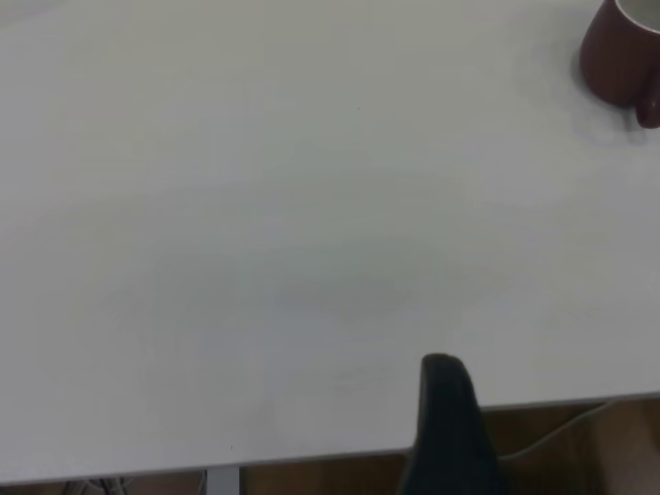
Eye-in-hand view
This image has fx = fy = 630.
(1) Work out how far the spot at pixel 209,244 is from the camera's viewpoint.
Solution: Roughly 49.2 cm.
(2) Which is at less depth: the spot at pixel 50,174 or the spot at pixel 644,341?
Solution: The spot at pixel 644,341.
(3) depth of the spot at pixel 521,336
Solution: Roughly 44.9 cm.
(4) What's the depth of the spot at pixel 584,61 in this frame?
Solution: Roughly 52.2 cm.
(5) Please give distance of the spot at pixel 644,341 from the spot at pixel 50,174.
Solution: Roughly 47.5 cm.
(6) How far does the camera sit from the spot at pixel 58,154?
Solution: Roughly 53.5 cm.
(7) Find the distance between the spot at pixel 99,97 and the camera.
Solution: Roughly 55.8 cm.
